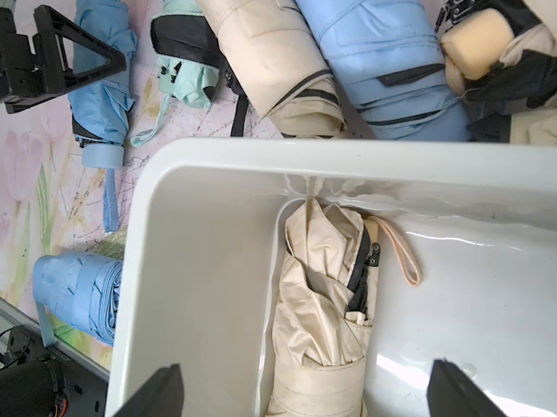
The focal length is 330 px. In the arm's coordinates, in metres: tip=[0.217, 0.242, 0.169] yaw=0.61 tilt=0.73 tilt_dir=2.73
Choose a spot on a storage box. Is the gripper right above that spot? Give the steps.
Storage box: pixel (397, 157)
Spot straight below the gripper: (397, 301)
Gap right in the picture ≈ 0.026 m
Gap up in the picture ≈ 0.062 m
Picture right, in the arm's axes = (cos(yaw), sin(yaw)) = (cos(0.61), sin(0.61)) = (0.820, 0.573)
Picture up, in the arm's axes = (-sin(yaw), cos(yaw)) = (-0.573, 0.820)
Move = gap right × picture right + gap up × picture up = 0.026 × (0.820, 0.573) + 0.062 × (-0.573, 0.820) = (-0.014, 0.066) m
Goal = tip + move = (0.217, 0.242) + (-0.014, 0.066) = (0.203, 0.308) m
Distance to move = √((-0.014)² + 0.066²) = 0.067 m
Lined up (within 0.02 m)? 0.067 ≥ 0.02, so no
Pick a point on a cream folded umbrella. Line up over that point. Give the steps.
Cream folded umbrella: pixel (320, 304)
Spot straight below the gripper: (397, 301)
Gap right in the picture ≈ -0.036 m
Gap up in the picture ≈ 0.004 m
Picture right, in the arm's axes = (cos(yaw), sin(yaw)) = (cos(0.61), sin(0.61)) = (0.820, 0.573)
Picture up, in the arm's axes = (-sin(yaw), cos(yaw)) = (-0.573, 0.820)
Move = gap right × picture right + gap up × picture up = -0.036 × (0.820, 0.573) + 0.004 × (-0.573, 0.820) = (-0.032, -0.017) m
Goal = tip + move = (0.217, 0.242) + (-0.032, -0.017) = (0.185, 0.225) m
Distance to move = √((-0.032)² + (-0.017)²) = 0.036 m
Lined up to begin with (within 0.02 m)? 0.036 ≥ 0.02, so no
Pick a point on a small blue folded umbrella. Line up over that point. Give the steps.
Small blue folded umbrella: pixel (100, 104)
Spot straight below the gripper: (397, 301)
Gap right in the picture ≈ -0.284 m
Gap up in the picture ≈ 0.168 m
Picture right, in the arm's axes = (cos(yaw), sin(yaw)) = (cos(0.61), sin(0.61)) = (0.820, 0.573)
Picture up, in the arm's axes = (-sin(yaw), cos(yaw)) = (-0.573, 0.820)
Move = gap right × picture right + gap up × picture up = -0.284 × (0.820, 0.573) + 0.168 × (-0.573, 0.820) = (-0.329, -0.025) m
Goal = tip + move = (0.217, 0.242) + (-0.329, -0.025) = (-0.112, 0.217) m
Distance to move = √((-0.329)² + (-0.025)²) = 0.330 m
Lined up to begin with (within 0.02 m)? 0.330 ≥ 0.02, so no
